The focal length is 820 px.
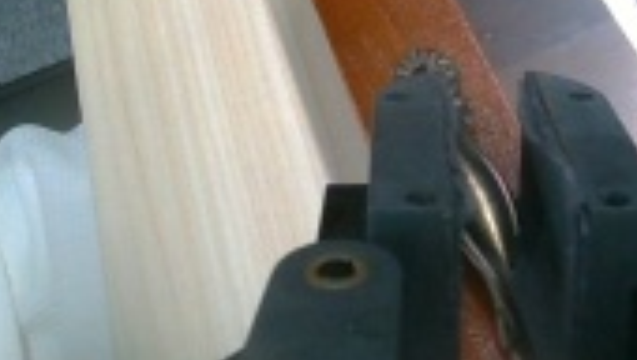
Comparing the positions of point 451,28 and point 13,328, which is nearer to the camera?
point 451,28

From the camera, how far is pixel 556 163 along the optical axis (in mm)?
83

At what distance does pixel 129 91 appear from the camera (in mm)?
232

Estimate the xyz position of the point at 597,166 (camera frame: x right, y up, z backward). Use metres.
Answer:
(0.029, 0.001, -0.081)

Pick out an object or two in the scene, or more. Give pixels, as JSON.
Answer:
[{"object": "small knurled metal knob", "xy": [481, 208]}]

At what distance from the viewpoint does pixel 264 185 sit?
20.4 cm

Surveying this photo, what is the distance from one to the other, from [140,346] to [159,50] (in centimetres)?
8.3

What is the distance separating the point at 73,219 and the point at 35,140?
4.9 cm

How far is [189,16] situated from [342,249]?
6.82 inches

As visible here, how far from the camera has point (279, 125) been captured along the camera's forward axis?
8.24 inches

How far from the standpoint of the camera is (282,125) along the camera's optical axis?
0.685 feet

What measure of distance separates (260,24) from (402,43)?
97mm

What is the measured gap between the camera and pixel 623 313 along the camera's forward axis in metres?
0.079

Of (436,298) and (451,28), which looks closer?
(436,298)

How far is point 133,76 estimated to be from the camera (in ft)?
0.766

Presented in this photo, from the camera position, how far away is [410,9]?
0.139 m

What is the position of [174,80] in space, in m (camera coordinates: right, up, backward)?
(-0.039, 0.028, -0.227)

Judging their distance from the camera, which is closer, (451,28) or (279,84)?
(451,28)
